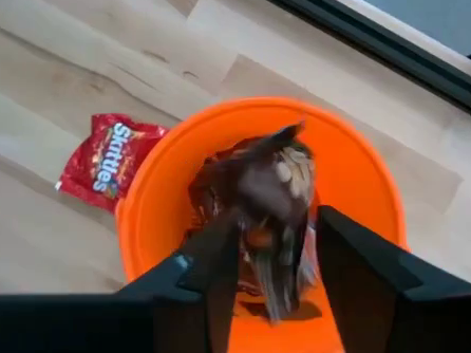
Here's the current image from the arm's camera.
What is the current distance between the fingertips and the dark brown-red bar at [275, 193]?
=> 0.4 in
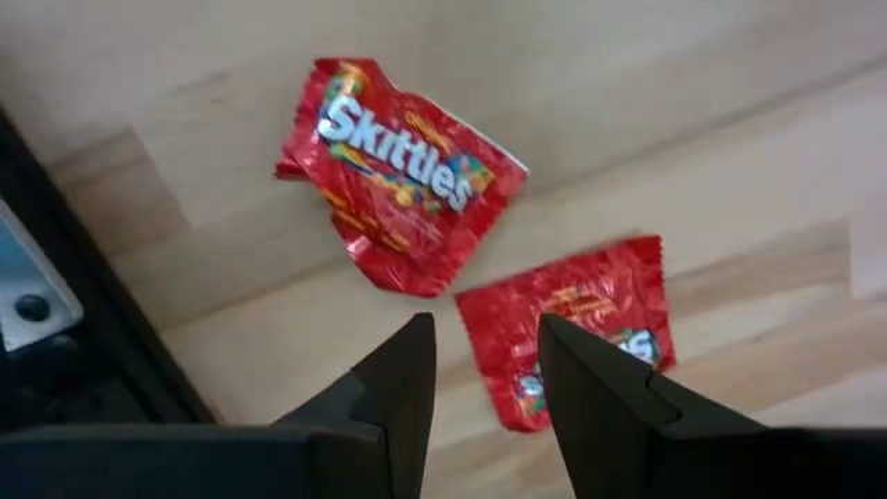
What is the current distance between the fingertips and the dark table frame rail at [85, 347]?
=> 5.5 in
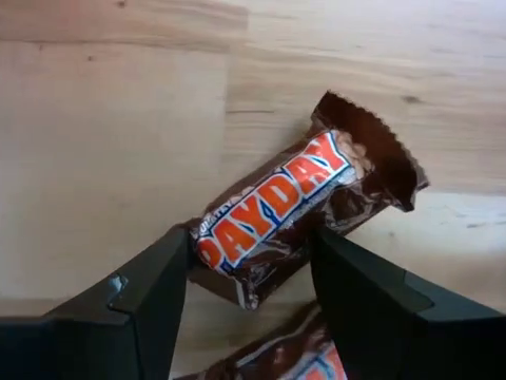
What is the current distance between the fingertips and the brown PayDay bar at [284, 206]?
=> 0.7 in
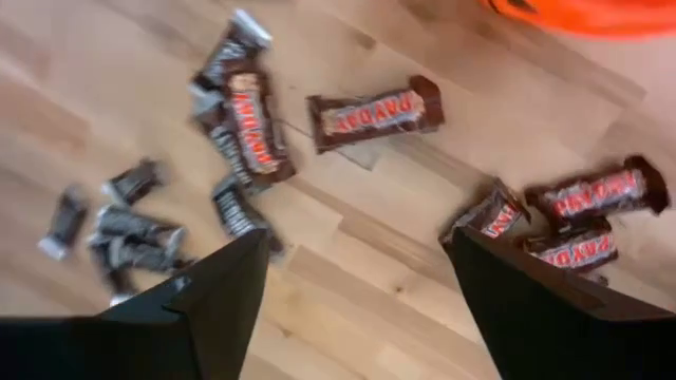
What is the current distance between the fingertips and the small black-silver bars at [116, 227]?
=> 11.7 in
